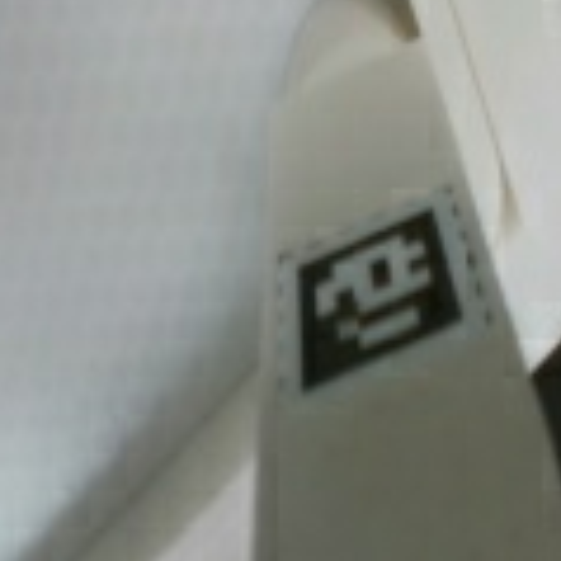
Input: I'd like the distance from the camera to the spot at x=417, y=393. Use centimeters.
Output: 8.6 centimeters.
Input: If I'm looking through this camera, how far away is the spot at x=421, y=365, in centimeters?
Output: I'd say 8.8 centimeters.
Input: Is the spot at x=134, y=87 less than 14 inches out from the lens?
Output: Yes
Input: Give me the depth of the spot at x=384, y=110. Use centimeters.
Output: Somewhere near 13.2 centimeters.
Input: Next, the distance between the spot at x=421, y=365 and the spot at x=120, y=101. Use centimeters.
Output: They're about 11.0 centimeters apart.
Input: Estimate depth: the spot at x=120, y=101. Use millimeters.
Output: Roughly 179 millimeters from the viewpoint.
